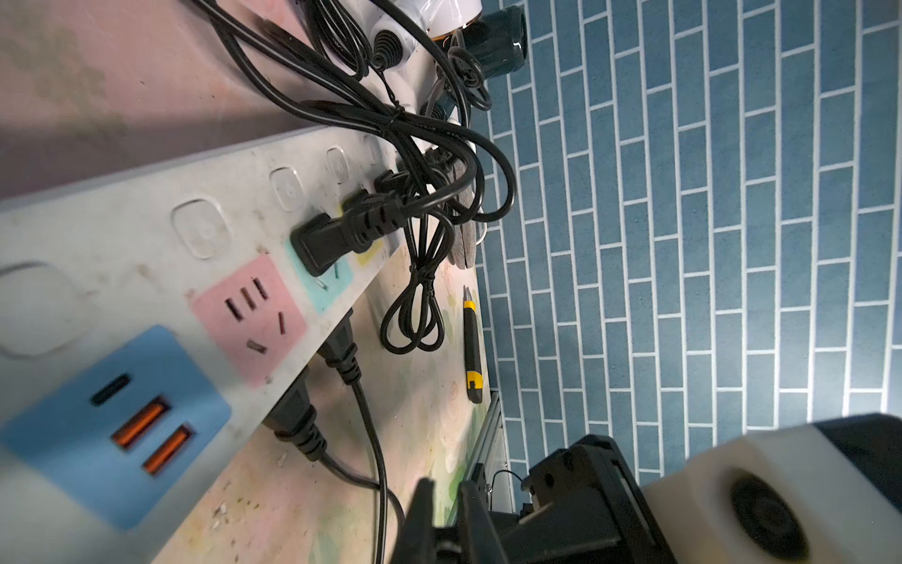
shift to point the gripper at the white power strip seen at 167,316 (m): left: 0.07 and up: 0.05
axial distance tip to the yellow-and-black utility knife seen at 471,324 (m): 0.34
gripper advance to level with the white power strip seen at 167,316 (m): 0.01
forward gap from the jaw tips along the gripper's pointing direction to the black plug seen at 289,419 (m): 0.03
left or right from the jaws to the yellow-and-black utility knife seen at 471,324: right
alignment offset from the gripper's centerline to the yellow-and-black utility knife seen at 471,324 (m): right: 0.04 and down: 0.15
